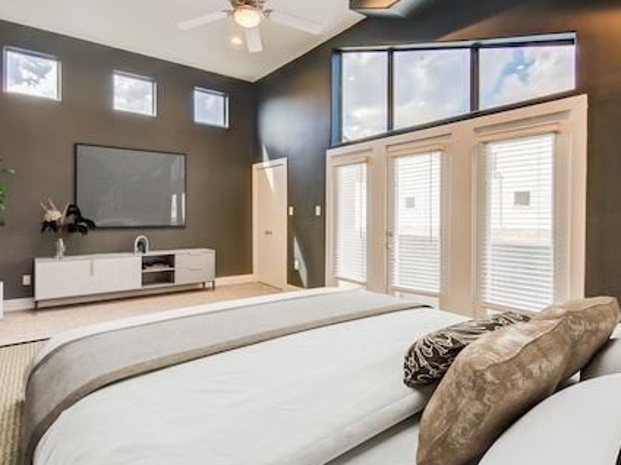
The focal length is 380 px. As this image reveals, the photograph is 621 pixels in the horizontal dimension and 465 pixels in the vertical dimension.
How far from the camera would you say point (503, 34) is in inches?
124

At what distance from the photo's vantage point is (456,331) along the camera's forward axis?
113 centimetres

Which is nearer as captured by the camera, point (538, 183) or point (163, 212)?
point (538, 183)

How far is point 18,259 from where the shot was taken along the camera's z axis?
4465 millimetres

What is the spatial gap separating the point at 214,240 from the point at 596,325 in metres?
5.41

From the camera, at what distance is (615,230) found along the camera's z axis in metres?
2.63

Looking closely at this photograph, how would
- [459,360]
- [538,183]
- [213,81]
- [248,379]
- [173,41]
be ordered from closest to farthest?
[459,360] < [248,379] < [538,183] < [173,41] < [213,81]

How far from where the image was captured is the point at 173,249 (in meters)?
5.57

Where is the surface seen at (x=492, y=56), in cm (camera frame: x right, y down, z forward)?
(161, -158, 336)

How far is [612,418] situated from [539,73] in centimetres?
316

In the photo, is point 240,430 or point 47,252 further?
point 47,252

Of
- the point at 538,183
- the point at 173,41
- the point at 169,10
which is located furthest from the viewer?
the point at 173,41

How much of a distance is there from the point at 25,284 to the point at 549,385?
529 cm

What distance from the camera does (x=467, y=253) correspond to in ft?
11.4

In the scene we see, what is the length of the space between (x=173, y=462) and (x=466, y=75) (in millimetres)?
3781

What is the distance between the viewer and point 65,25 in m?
4.37

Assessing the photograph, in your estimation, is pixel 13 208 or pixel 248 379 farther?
pixel 13 208

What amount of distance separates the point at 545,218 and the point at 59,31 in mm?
5620

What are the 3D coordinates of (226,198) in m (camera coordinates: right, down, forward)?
(-1.34, -0.56, 6.05)

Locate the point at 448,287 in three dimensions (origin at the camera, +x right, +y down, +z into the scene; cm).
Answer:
(129, 51, 365)

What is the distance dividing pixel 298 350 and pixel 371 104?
3.67 metres

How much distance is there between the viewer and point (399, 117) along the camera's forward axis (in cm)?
418

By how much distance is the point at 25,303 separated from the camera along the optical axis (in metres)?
4.47
